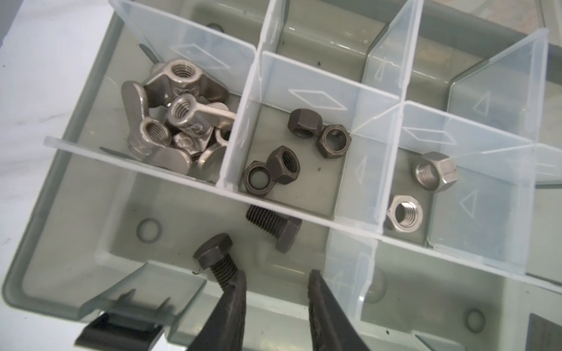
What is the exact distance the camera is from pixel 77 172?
0.319 ft

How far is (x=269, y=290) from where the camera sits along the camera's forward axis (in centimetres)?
13.5

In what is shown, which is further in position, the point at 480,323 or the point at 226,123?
the point at 480,323

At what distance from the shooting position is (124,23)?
10.1 centimetres

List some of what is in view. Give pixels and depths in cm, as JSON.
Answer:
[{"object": "black screw", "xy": [214, 254], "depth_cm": 11.6}]

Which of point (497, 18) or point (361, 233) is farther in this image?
point (497, 18)

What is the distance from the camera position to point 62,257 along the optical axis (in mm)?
99

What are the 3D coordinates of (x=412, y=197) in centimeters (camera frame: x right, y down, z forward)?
(9.4, 1.8, 13.7)

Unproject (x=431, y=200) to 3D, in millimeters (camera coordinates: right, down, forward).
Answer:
(118, 21, 151)

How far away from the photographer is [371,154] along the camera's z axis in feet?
0.36

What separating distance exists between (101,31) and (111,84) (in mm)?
82

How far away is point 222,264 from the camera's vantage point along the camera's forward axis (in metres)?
0.12

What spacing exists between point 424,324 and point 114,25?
0.26 meters

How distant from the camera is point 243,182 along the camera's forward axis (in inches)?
5.33

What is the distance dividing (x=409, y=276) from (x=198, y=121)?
0.575 ft

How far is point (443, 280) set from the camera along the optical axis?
14.6 centimetres

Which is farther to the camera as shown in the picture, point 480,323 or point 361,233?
point 480,323

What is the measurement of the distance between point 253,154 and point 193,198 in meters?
0.05
